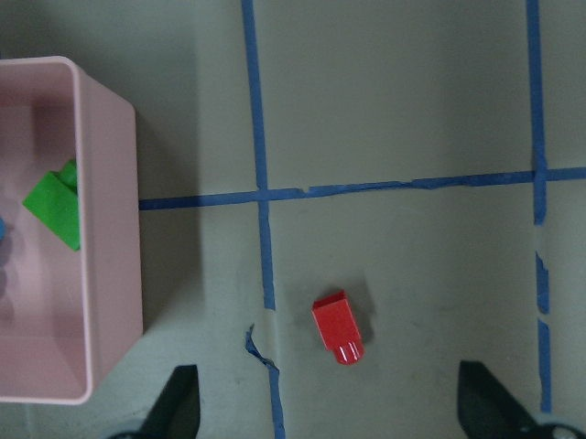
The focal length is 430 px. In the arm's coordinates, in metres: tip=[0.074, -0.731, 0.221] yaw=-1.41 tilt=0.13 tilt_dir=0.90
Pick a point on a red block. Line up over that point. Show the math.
Red block: at (332, 313)
Going straight down, the gripper lands at: (331, 279)
Error right in the image ~ 0.000 m
Error up in the image ~ -0.023 m
Image right, in the arm's axes = (cos(yaw), sin(yaw)) = (cos(-1.41), sin(-1.41)) = (0.160, -0.987)
Image up, in the arm's axes = (-sin(yaw), cos(yaw)) = (0.987, 0.160)
Move = error right * image right + error up * image up = 0.000 * (0.160, -0.987) + (-0.023) * (0.987, 0.160) = (-0.023, -0.004) m
New position = tip + move = (0.074, -0.731) + (-0.023, -0.004) = (0.051, -0.735) m
Distance to move = sqrt((-0.023)**2 + (-0.004)**2) = 0.023 m
Lined up already (within 0.02 m)? 0.023 >= 0.02, so no
